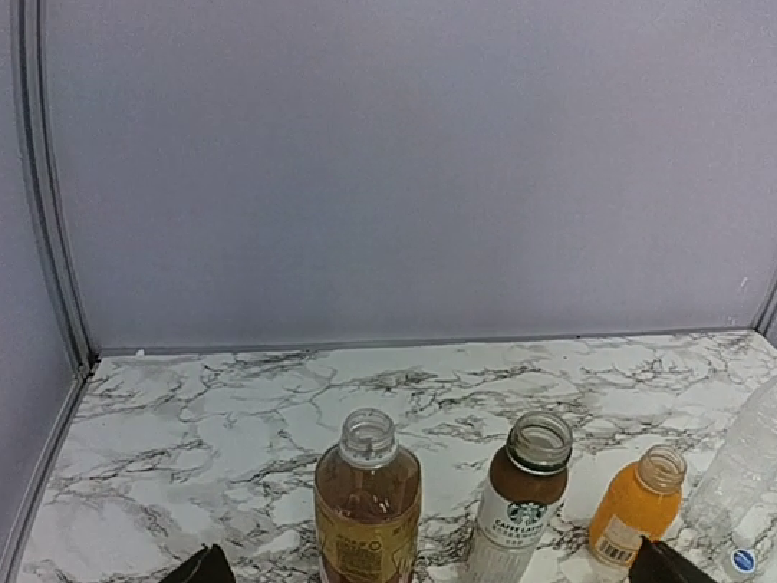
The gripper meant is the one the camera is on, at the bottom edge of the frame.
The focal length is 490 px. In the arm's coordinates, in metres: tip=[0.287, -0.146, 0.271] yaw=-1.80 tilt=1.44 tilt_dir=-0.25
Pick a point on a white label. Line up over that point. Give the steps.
White label: at (510, 523)
Where the gripper would land: below the picture
Gap right in the picture ≈ 0.070 m
Gap up in the picture ≈ 0.129 m
Picture right, in the arm's axes = (cos(yaw), sin(yaw)) = (cos(-1.80), sin(-1.80)) = (-0.227, -0.974)
Picture up, in the arm's axes = (-sin(yaw), cos(yaw)) = (0.974, -0.227)
Move = gap right × picture right + gap up × picture up = 0.070 × (-0.227, -0.974) + 0.129 × (0.974, -0.227) = (0.110, -0.097) m
Goal = tip + move = (0.287, -0.146) + (0.110, -0.097) = (0.397, -0.243) m
Length of the move = √(0.110² + (-0.097)²) = 0.147 m
Already lined up (within 0.02 m)? 0.147 ≥ 0.02, so no
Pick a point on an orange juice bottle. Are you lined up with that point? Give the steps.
Orange juice bottle: at (641, 501)
Where the gripper would land: below the picture
Gap right in the picture ≈ 0.187 m
Gap up in the picture ≈ 0.163 m
Picture right, in the arm's axes = (cos(yaw), sin(yaw)) = (cos(-1.80), sin(-1.80)) = (-0.227, -0.974)
Picture up, in the arm's axes = (-sin(yaw), cos(yaw)) = (0.974, -0.227)
Move = gap right × picture right + gap up × picture up = 0.187 × (-0.227, -0.974) + 0.163 × (0.974, -0.227) = (0.116, -0.219) m
Goal = tip + move = (0.287, -0.146) + (0.116, -0.219) = (0.403, -0.365) m
Length of the move = √(0.116² + (-0.219)²) = 0.248 m
Lined up (within 0.02 m)? 0.248 ≥ 0.02, so no
